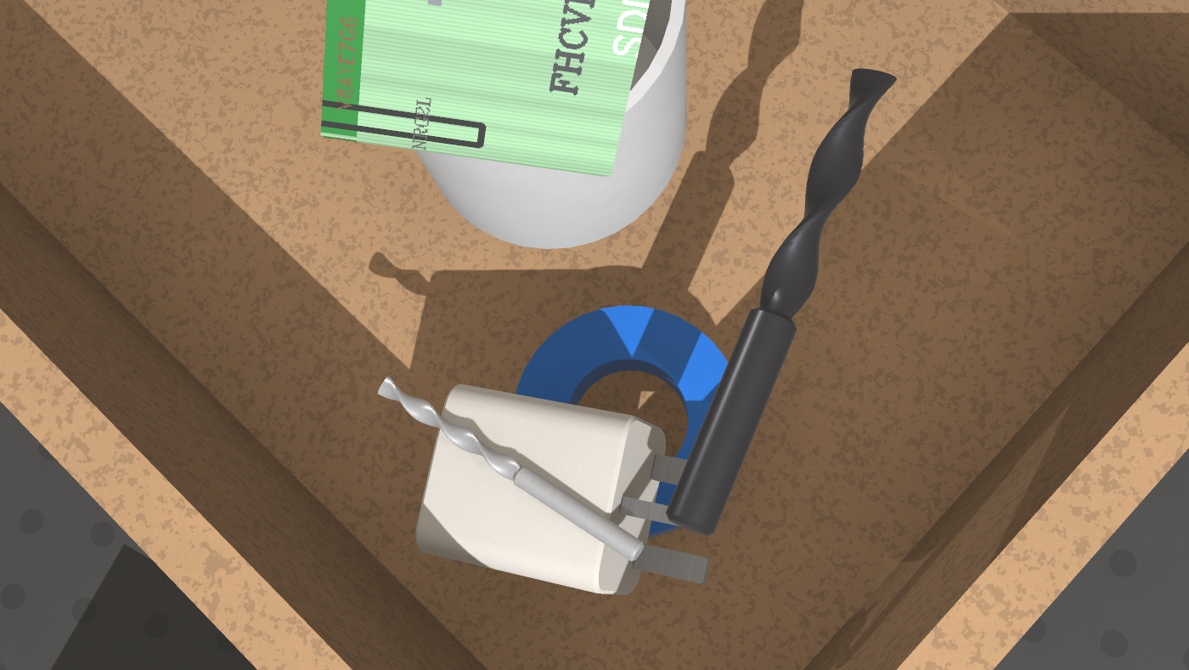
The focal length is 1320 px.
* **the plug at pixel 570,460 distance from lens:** 305 mm
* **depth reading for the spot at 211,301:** 381 mm
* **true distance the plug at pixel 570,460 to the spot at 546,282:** 83 mm
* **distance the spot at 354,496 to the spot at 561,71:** 203 mm
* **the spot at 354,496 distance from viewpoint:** 368 mm
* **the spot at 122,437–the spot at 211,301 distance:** 131 mm
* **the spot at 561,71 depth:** 194 mm
